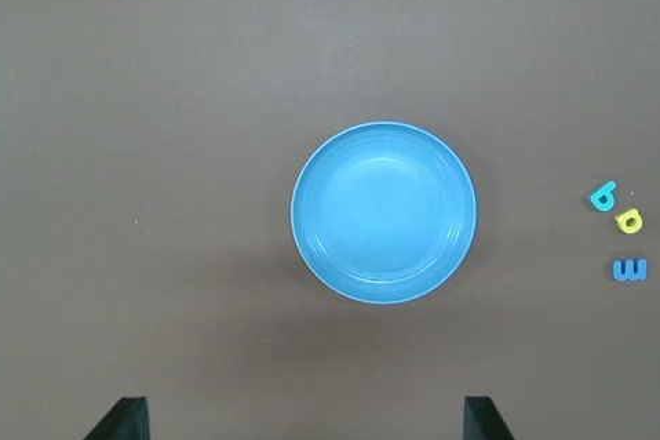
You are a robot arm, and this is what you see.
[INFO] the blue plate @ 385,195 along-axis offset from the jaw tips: 42.8cm
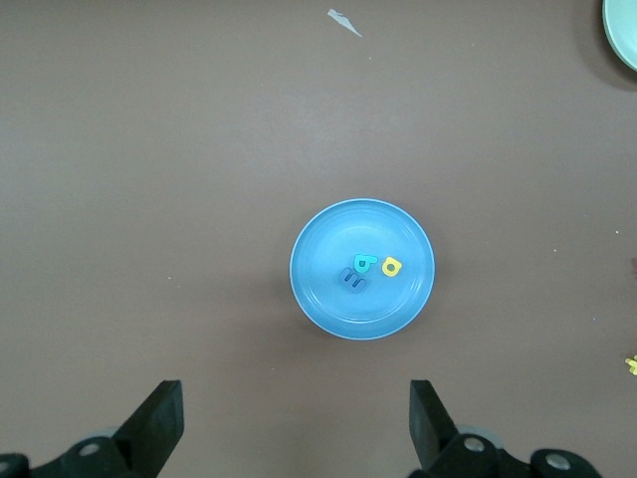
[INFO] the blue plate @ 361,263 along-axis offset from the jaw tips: 38.2cm
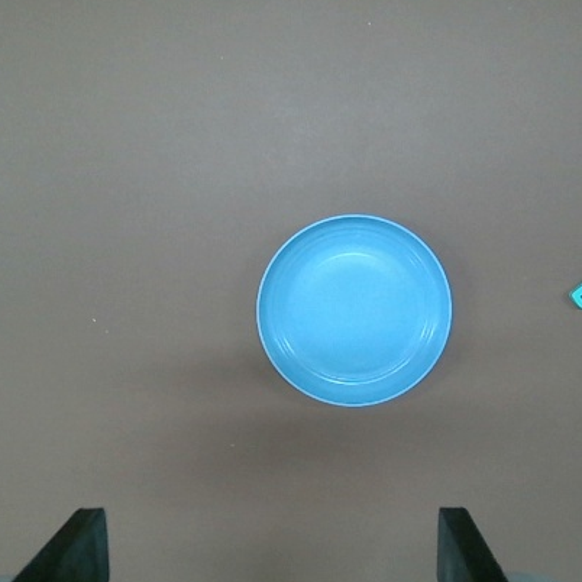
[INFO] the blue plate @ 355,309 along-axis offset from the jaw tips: 42.8cm
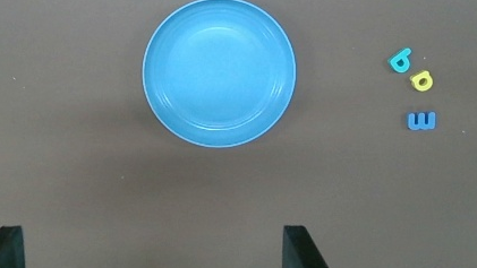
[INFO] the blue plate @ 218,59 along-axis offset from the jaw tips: 42.5cm
